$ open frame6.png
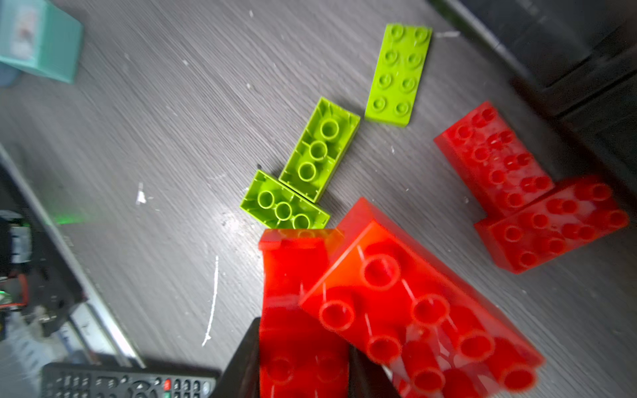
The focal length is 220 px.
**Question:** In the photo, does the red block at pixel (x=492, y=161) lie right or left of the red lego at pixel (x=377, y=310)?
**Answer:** right

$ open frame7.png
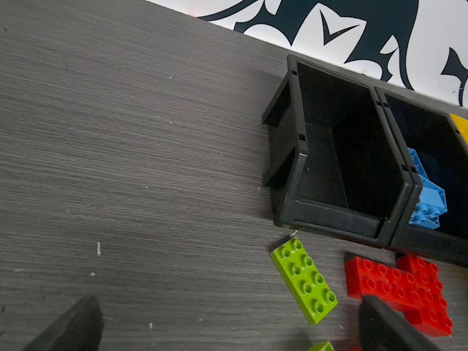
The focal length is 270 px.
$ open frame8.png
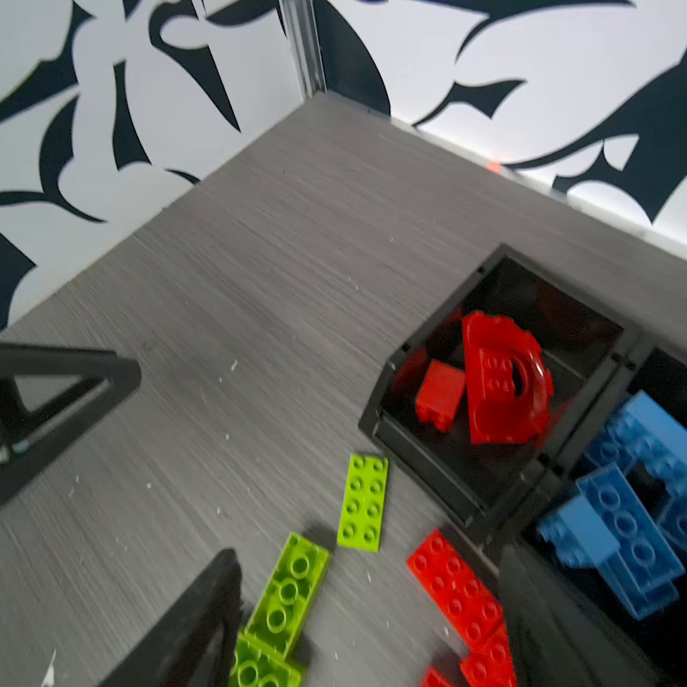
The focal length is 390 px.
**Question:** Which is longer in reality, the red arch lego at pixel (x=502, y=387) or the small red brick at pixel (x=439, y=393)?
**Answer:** red arch lego

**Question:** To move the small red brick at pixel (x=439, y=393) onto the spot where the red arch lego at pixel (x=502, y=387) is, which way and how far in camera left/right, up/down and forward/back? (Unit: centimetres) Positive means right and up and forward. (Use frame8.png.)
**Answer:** (4.7, 0.5, -1.1)

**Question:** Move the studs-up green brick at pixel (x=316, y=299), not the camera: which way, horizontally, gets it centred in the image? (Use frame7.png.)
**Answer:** left

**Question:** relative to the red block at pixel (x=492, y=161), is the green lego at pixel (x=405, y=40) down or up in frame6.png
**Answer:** up

